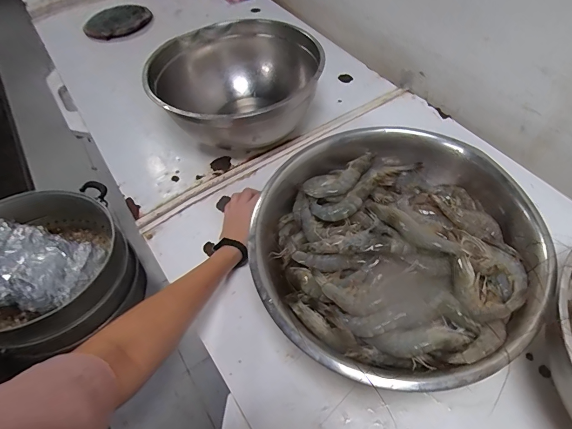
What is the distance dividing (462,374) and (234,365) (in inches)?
12.05

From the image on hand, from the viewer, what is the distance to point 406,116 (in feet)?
2.524

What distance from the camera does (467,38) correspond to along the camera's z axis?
761mm

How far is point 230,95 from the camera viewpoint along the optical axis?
2.857 feet

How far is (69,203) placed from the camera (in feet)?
4.906

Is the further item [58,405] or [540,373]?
[540,373]

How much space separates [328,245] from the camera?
0.454 m

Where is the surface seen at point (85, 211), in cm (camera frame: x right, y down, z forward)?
(-77.6, -1.2, 153.7)

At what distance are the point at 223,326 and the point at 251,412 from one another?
122mm

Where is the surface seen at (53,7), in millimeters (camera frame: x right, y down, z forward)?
(-844, -767, 1457)

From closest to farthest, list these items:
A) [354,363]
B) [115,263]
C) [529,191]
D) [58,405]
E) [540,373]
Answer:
[58,405], [354,363], [540,373], [529,191], [115,263]

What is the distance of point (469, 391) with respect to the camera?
425 mm

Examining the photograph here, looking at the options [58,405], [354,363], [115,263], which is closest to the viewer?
[58,405]

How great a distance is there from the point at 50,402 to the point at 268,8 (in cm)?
124.9

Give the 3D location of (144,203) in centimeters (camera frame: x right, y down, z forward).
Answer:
(-26.5, -2.1, 72.7)

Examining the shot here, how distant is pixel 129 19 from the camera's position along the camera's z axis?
1.315m

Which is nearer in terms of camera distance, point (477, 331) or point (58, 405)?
point (58, 405)

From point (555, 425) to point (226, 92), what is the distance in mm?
860

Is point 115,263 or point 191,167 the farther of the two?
point 115,263

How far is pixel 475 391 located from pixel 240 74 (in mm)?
780

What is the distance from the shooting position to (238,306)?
1.806ft

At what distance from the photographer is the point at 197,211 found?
0.684m

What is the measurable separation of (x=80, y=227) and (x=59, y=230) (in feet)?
0.265
